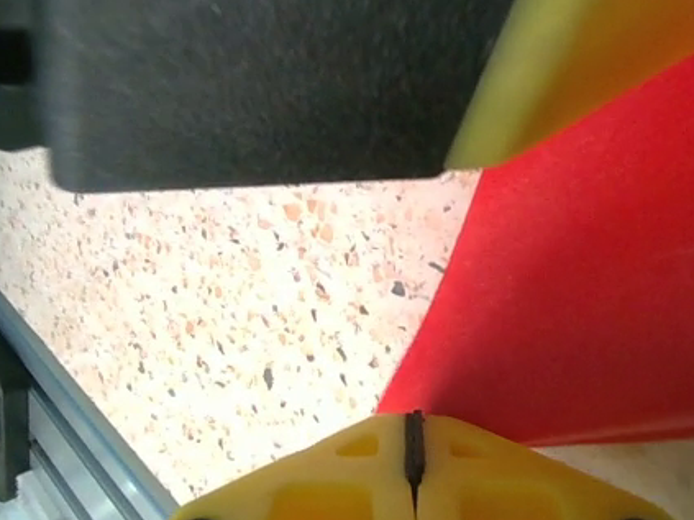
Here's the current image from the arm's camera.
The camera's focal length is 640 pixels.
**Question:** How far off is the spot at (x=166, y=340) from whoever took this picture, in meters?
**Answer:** 0.183 m

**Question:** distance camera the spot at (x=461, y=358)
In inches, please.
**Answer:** 4.1 in

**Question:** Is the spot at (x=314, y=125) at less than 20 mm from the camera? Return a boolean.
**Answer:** false

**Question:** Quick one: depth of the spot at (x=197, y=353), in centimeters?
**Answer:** 17.1 cm

